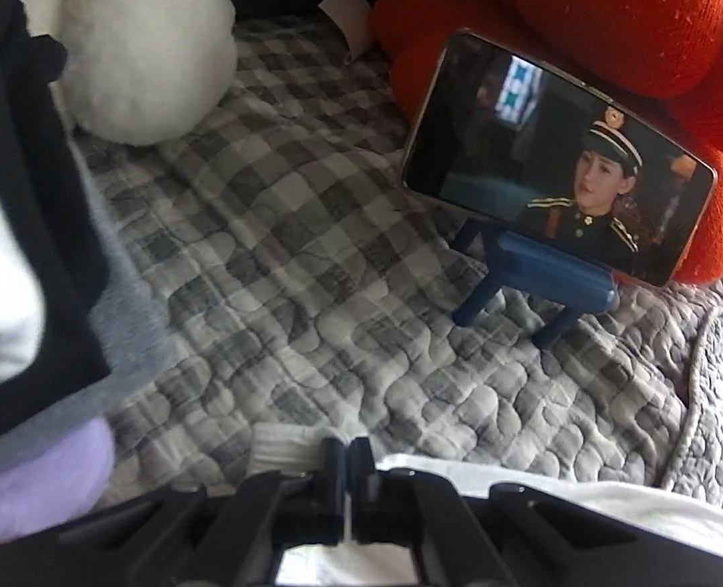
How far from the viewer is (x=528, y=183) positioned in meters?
0.21

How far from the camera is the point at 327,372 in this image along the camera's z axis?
21.6 cm

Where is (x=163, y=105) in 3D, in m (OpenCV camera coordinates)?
(-0.094, -0.092, 0.215)

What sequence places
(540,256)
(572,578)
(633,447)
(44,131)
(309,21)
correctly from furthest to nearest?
1. (309,21)
2. (633,447)
3. (540,256)
4. (44,131)
5. (572,578)

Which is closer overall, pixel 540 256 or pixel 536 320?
pixel 540 256

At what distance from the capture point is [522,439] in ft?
0.74

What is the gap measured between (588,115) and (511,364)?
0.430 feet

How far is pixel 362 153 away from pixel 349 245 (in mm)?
64

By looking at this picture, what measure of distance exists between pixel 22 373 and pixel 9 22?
131 mm

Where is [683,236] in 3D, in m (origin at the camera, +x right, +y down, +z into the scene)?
(0.173, -0.034, 0.227)

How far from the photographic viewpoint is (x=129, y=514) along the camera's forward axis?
7.6cm

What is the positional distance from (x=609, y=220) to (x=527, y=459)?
12.2 centimetres

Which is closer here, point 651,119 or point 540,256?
point 540,256

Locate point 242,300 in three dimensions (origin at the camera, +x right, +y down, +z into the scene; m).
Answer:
(-0.054, 0.003, 0.223)

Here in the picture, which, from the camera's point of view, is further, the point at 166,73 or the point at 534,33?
the point at 534,33

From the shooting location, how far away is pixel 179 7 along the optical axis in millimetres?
196

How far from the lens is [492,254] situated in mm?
219

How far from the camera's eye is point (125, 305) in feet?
0.41

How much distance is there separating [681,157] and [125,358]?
0.26 m

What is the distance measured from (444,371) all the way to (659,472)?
0.15 meters

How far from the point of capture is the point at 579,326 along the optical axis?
269mm

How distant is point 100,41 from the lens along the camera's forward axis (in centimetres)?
17.7

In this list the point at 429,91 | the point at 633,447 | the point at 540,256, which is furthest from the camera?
the point at 633,447
